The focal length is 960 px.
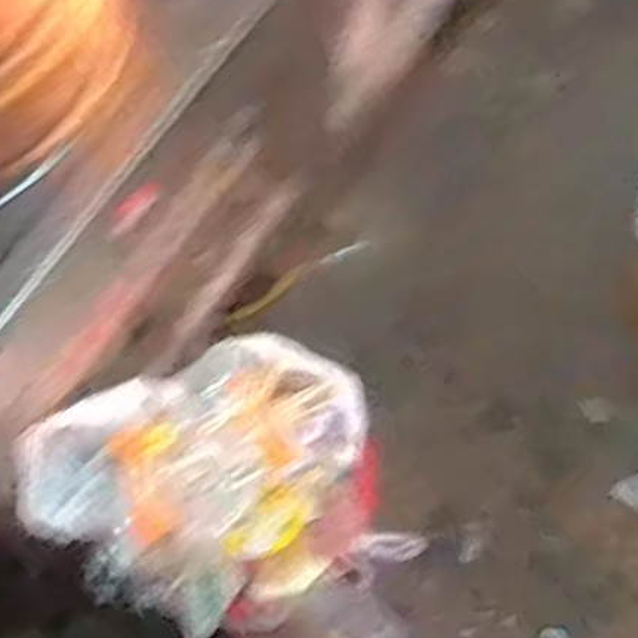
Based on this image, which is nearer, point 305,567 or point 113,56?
point 113,56

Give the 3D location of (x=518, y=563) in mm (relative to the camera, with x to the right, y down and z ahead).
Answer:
(305, 373, 1431)

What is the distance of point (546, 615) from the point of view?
4.625 ft

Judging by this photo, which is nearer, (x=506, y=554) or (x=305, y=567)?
(x=305, y=567)

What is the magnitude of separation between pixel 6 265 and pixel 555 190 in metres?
0.95

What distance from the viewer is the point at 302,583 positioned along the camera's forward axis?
1.11 m

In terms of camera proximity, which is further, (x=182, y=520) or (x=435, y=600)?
(x=435, y=600)

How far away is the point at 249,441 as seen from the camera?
3.538ft

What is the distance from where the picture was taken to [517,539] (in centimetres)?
143.9

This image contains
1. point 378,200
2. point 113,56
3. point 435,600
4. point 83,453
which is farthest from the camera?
point 378,200

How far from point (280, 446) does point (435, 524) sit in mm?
392

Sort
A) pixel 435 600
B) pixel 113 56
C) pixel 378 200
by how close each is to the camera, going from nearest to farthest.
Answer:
pixel 113 56, pixel 435 600, pixel 378 200

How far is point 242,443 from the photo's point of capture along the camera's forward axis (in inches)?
42.35

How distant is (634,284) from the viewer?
59.07 inches

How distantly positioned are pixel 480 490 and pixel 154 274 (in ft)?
2.08

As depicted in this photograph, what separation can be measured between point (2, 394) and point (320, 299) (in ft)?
2.07

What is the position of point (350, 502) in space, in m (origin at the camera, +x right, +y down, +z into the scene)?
(0.038, 0.223, 1.153)

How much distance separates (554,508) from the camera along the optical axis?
4.760 ft

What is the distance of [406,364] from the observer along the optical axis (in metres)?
1.53

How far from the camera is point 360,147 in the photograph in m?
1.59

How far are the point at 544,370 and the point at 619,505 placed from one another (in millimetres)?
242

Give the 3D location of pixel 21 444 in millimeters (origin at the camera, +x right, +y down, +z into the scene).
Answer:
(-316, 136, 1043)

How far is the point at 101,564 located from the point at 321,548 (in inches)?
9.86
